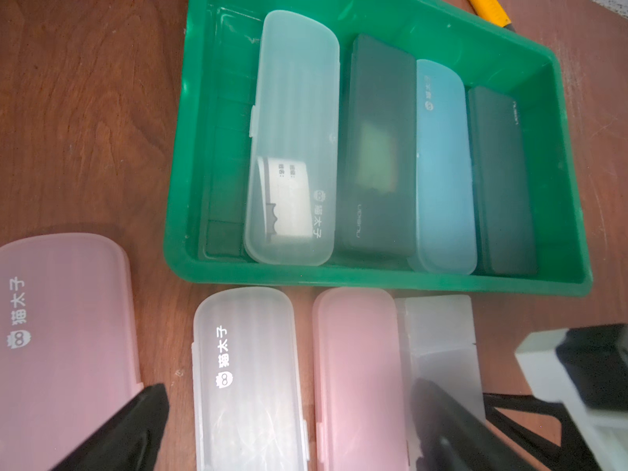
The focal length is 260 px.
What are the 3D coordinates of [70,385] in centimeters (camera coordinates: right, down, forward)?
(-14.8, 8.5, 14.5)

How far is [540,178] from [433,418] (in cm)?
32.2

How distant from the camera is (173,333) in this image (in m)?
0.182

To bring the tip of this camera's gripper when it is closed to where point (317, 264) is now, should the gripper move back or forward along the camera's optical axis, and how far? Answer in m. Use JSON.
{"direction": "forward", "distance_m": 0.117}

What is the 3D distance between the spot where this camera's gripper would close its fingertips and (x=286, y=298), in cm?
11.2

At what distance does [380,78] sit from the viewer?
0.263 meters

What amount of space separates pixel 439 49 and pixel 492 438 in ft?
1.077

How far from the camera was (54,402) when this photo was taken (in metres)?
0.140

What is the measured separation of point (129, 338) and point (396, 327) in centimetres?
20.8

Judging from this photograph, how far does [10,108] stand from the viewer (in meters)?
0.169

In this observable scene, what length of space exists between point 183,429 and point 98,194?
17.0 centimetres

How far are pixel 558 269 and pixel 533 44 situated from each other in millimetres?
219

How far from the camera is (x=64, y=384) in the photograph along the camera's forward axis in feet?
0.470

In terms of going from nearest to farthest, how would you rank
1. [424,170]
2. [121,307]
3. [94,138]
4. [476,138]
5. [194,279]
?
[194,279] < [121,307] < [94,138] < [424,170] < [476,138]

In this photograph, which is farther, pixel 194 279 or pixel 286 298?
pixel 286 298

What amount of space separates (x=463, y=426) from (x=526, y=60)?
37.4 cm

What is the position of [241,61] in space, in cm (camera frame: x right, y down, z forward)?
(-6.7, -14.7, 23.8)

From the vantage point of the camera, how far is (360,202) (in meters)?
0.232

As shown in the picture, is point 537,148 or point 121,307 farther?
point 537,148

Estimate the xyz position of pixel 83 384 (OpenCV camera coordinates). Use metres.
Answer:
(-0.142, 0.085, 0.147)

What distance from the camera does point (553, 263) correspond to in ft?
0.938

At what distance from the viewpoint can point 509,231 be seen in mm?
292

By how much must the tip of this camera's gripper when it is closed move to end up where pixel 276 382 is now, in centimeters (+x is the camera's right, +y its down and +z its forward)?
(-2.0, 4.8, 9.5)

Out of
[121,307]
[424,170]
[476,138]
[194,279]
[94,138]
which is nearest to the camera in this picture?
[194,279]

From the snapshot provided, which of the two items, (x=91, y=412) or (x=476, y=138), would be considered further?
(x=476, y=138)

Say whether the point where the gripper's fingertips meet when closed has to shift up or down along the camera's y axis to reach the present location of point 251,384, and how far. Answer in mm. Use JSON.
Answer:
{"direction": "down", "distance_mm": 45}

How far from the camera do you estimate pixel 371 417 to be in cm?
21.6
